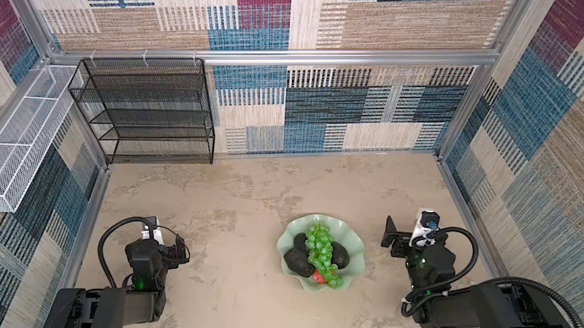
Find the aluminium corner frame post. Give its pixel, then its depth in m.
(466, 116), 1.125 m
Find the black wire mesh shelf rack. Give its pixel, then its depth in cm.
(140, 110), 112.3 cm
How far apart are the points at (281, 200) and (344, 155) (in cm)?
30.7
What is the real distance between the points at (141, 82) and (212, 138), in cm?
27.6
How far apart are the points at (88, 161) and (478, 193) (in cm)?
125.6
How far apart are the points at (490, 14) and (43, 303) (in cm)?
137.2
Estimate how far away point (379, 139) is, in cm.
123.9
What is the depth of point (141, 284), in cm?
74.2
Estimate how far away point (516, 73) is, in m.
0.91
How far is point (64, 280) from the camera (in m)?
1.01
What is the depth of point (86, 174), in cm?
117.4
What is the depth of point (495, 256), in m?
1.01
